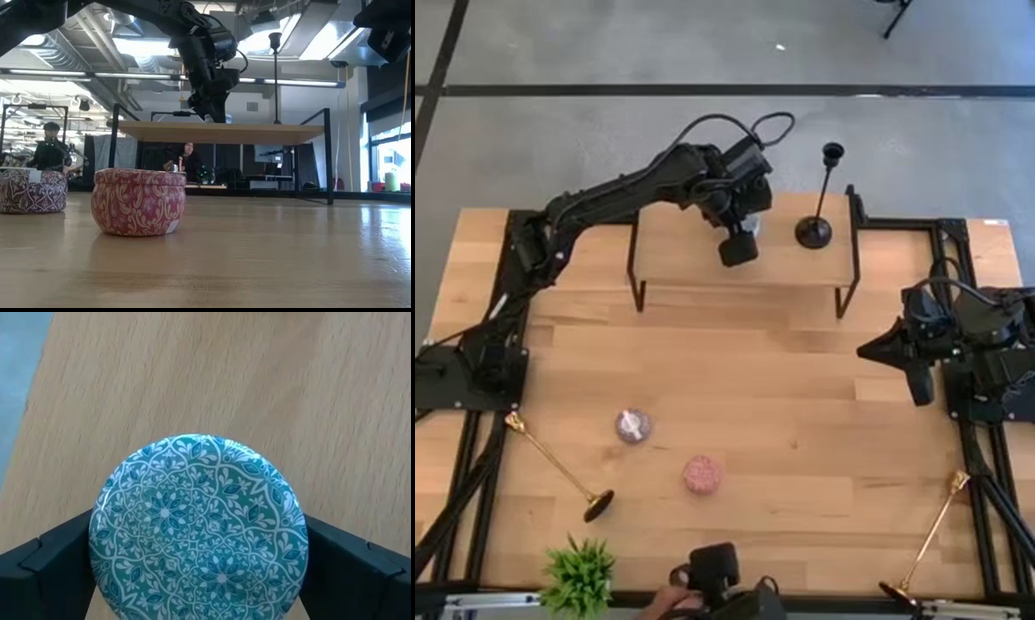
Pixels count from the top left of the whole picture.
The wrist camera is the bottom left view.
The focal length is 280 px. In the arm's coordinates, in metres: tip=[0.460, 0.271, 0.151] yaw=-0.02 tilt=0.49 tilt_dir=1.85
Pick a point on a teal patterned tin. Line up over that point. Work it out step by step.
Teal patterned tin: at (198, 529)
Spot straight below the gripper: (190, 517)
Error right in the image ≈ 0.004 m
Error up in the image ≈ -0.002 m
Image right, in the arm's axes = (cos(yaw), sin(yaw)) = (cos(-0.02), sin(-0.02)) = (1.000, -0.020)
Image up, in the arm's axes = (-sin(yaw), cos(yaw)) = (0.020, 1.000)
Move = error right × image right + error up × image up = 0.004 × (1.000, -0.020) + (-0.002) × (0.020, 1.000) = (0.004, -0.002) m
Goal = tip + move = (0.460, 0.271) + (0.004, -0.002) = (0.464, 0.269) m
Length of the move = √(0.004² + (-0.002)²) = 0.004 m
Lined up already (within 0.02 m)? 0.004 < 0.02, so yes
